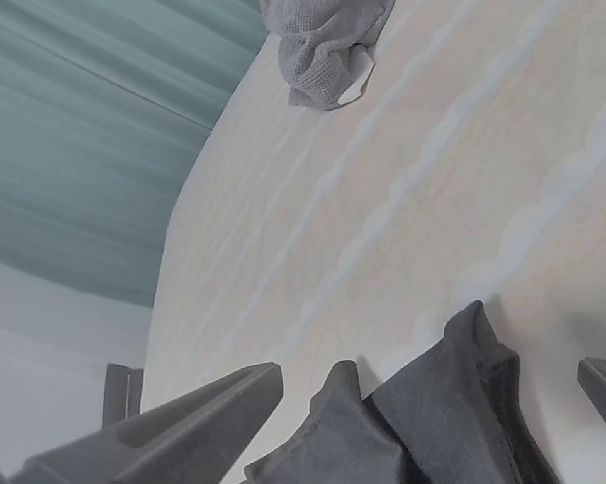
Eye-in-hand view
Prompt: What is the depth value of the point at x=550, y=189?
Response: 0.097m

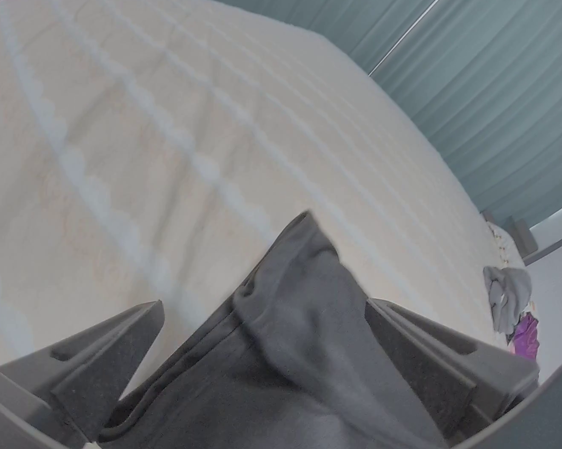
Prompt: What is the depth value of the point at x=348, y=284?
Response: 0.183m

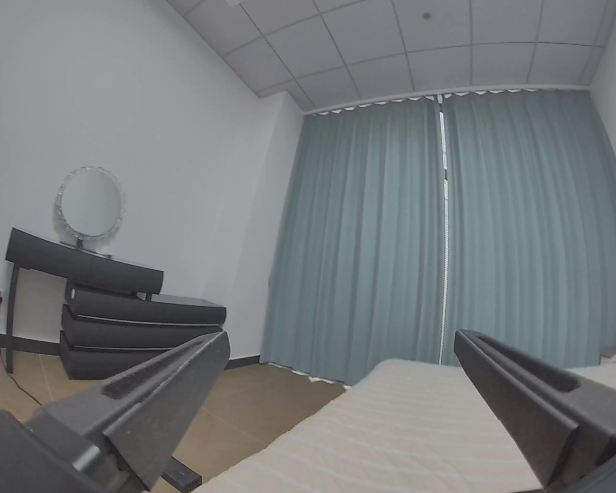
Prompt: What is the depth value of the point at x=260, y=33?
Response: 1.759m

